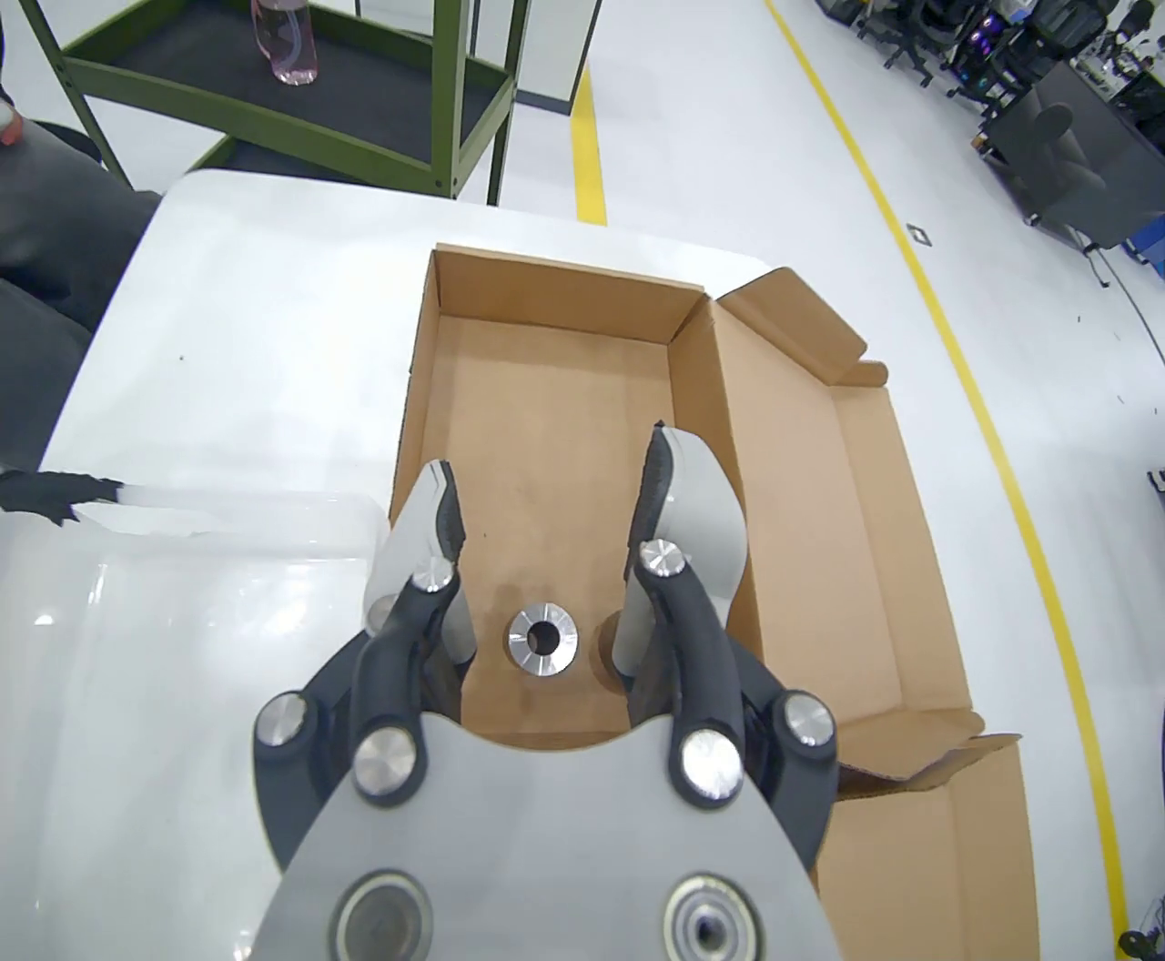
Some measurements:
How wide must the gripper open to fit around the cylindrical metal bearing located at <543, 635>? ~42 millimeters.
